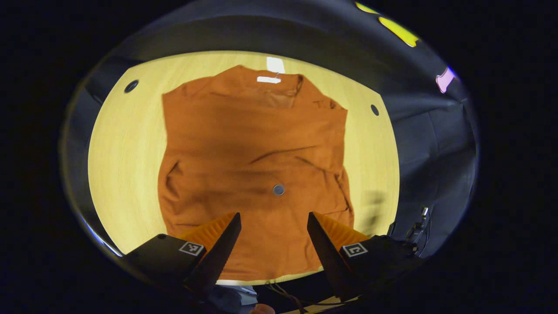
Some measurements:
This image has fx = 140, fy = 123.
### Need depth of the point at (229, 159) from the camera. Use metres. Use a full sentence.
From the lens, the point at (229, 159) is about 0.227 m away.

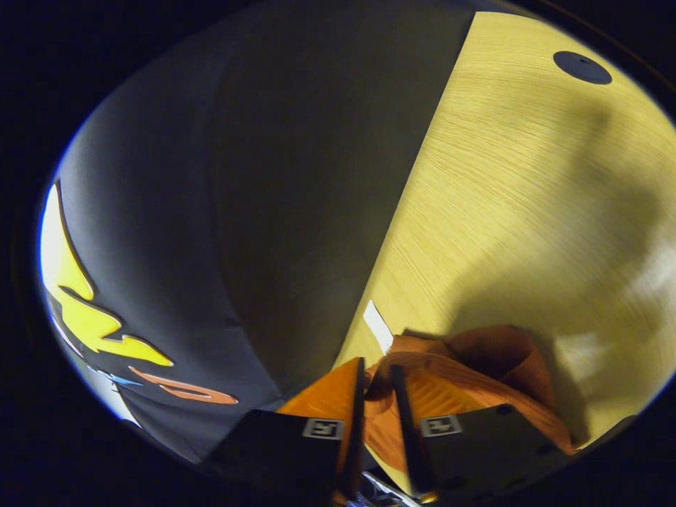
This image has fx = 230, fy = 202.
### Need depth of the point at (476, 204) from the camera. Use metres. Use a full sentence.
From the lens, the point at (476, 204) is about 0.167 m away.

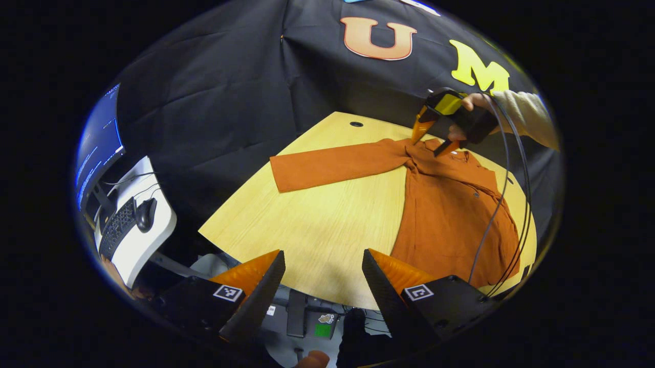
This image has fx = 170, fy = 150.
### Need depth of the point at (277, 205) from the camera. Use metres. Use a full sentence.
From the lens, the point at (277, 205) is about 0.284 m away.

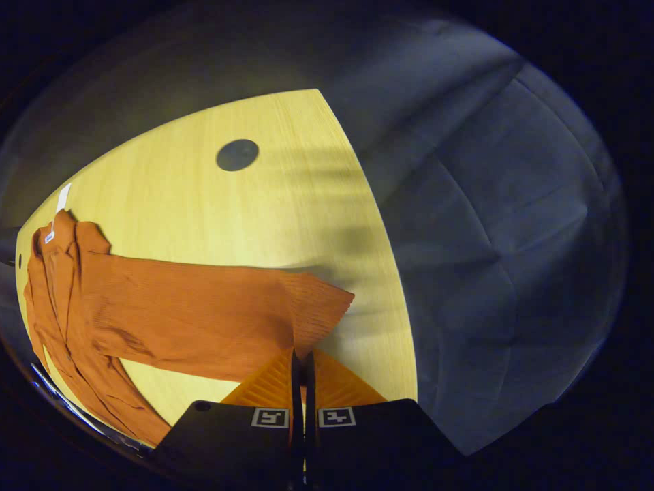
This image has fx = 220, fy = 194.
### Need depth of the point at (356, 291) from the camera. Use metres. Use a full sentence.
From the lens, the point at (356, 291) is about 0.193 m away.

